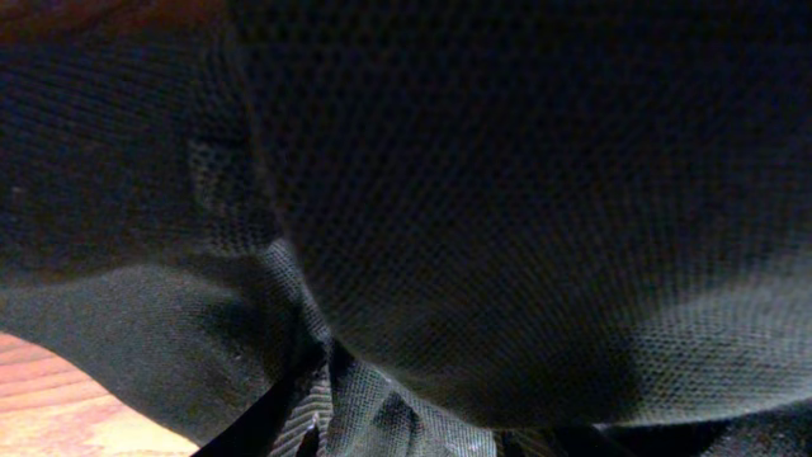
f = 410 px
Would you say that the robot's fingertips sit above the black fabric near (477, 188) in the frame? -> no
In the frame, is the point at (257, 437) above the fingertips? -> no
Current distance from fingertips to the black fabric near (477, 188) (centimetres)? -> 5.7 cm
